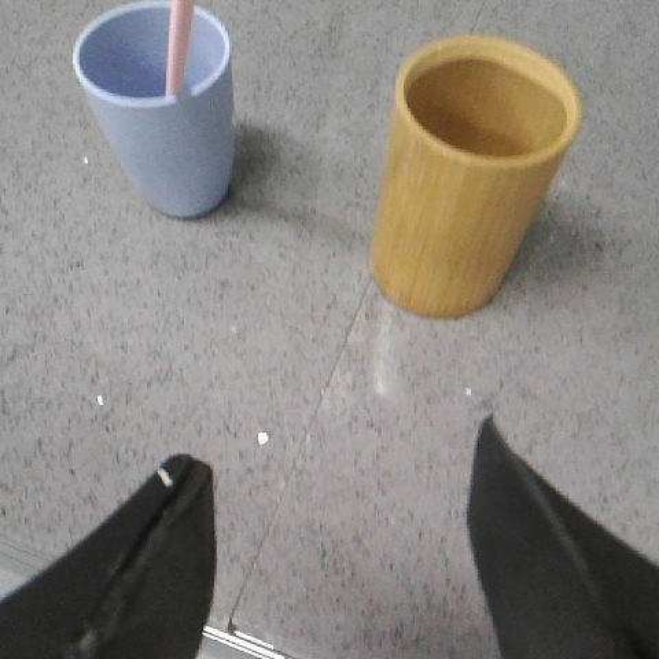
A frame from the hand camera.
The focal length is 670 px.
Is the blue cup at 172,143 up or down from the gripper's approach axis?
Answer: To aim directly at the blue cup at 172,143, the end effector must shift, in its own frame, up.
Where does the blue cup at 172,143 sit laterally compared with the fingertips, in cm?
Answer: 8.3 cm to the left, more or less.
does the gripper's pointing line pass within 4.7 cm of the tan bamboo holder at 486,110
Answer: no
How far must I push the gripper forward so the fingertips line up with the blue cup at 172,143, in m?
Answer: About 0.258 m along the axis.
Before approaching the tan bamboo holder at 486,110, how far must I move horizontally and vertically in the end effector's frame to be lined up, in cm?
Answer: Shift 7.7 cm to the right and 4.7 cm up.
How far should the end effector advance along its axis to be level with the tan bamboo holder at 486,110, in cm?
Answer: 26.1 cm ahead.
